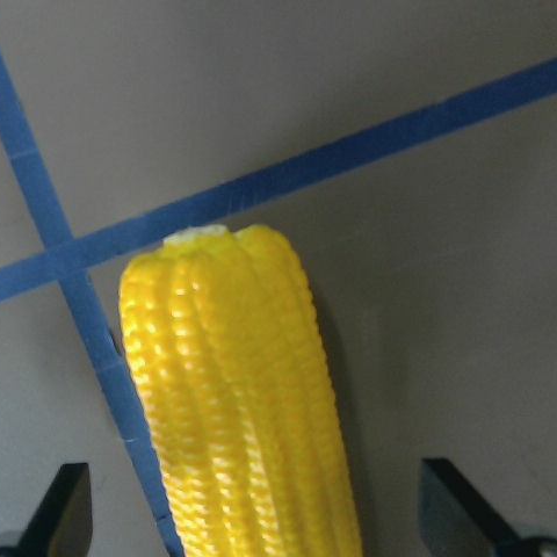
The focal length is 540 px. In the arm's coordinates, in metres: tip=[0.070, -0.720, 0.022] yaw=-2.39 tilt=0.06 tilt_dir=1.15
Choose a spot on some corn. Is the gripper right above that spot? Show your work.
Corn: at (224, 353)
Spot straight below the gripper: (250, 473)
Gap right in the picture ≈ -0.006 m
Gap up in the picture ≈ 0.045 m
Picture right, in the arm's axes = (cos(yaw), sin(yaw)) = (cos(-2.39), sin(-2.39)) = (-0.731, -0.683)
Picture up, in the arm's axes = (-sin(yaw), cos(yaw)) = (0.683, -0.731)
Move = gap right · picture right + gap up · picture up = -0.006 · (-0.731, -0.683) + 0.045 · (0.683, -0.731) = (0.035, -0.029) m
New position = tip + move = (0.070, -0.720) + (0.035, -0.029) = (0.105, -0.749) m
Distance to move = √(0.035² + (-0.029)²) = 0.045 m
Lined up (within 0.02 m)? 0.045 ≥ 0.02, so no
